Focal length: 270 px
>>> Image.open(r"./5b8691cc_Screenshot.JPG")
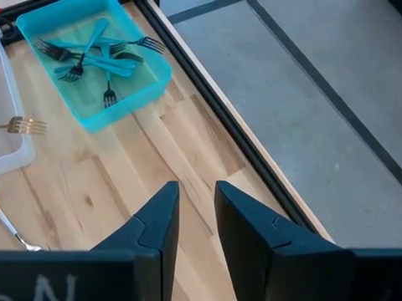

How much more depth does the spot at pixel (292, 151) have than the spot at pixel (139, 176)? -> approximately 105.8 cm
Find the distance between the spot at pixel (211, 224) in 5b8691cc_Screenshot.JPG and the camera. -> approximately 45.7 cm
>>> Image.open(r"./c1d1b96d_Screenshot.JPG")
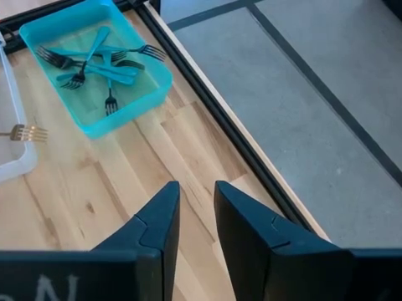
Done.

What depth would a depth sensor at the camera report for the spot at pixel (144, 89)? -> approximately 53.6 cm
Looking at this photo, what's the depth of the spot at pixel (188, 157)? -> approximately 49.9 cm
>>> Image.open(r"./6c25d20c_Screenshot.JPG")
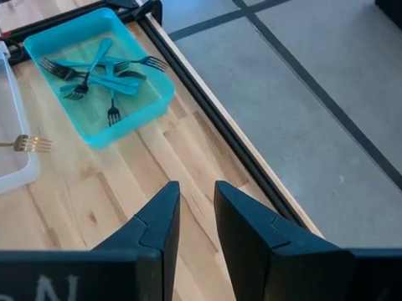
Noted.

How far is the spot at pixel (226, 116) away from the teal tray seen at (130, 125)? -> approximately 18.7 cm
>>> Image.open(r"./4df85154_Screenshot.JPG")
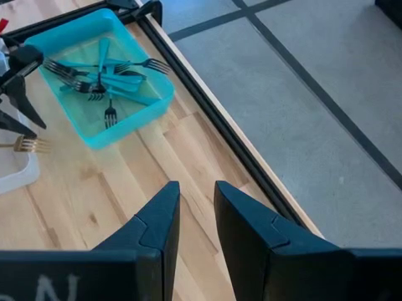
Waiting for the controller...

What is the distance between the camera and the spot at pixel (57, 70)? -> approximately 52.7 cm
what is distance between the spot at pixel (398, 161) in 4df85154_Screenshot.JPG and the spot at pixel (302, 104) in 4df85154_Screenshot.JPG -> approximately 60.2 cm
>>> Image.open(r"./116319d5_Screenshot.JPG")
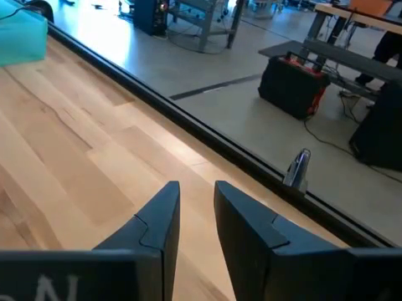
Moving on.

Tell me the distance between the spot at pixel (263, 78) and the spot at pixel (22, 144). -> approximately 248.0 cm
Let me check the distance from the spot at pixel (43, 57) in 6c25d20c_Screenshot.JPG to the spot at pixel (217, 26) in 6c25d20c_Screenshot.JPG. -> approximately 155.4 cm
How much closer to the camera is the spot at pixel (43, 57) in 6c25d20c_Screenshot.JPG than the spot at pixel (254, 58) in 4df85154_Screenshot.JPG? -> 126.4 cm
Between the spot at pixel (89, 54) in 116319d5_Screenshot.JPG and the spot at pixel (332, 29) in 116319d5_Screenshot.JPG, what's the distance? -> approximately 292.9 cm
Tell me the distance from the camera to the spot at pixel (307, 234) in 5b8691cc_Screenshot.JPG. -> approximately 6.9 cm
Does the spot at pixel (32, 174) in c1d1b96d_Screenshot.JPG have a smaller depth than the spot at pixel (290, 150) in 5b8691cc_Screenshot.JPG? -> yes
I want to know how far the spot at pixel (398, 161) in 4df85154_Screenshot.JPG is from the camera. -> approximately 162.7 cm
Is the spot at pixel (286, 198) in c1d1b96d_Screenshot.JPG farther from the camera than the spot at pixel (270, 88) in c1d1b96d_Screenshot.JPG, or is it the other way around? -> the spot at pixel (270, 88) in c1d1b96d_Screenshot.JPG
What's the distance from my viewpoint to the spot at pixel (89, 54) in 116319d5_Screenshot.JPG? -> approximately 47.2 cm
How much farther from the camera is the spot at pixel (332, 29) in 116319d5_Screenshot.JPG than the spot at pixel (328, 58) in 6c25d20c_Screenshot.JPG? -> 89.8 cm
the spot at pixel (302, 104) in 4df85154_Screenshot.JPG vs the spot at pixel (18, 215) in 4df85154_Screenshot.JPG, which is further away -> the spot at pixel (302, 104) in 4df85154_Screenshot.JPG
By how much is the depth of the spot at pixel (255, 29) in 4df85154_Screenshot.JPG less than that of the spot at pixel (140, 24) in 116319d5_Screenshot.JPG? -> 156.8 cm
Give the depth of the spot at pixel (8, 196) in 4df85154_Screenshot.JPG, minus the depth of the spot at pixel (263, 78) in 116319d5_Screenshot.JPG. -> -211.9 cm
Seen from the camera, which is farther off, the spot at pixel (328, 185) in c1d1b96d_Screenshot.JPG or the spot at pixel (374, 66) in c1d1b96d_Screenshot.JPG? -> the spot at pixel (374, 66) in c1d1b96d_Screenshot.JPG
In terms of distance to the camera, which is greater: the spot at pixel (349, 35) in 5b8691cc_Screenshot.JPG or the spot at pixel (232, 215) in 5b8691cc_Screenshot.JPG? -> the spot at pixel (349, 35) in 5b8691cc_Screenshot.JPG
